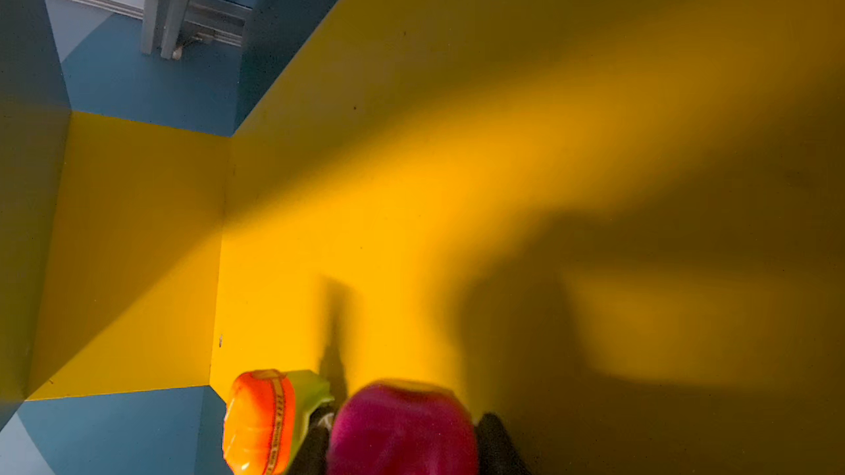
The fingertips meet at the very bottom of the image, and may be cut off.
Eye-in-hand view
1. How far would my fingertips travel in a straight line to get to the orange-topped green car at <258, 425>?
67 mm
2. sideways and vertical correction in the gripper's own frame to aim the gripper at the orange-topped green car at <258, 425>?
42 mm to the left, 37 mm down
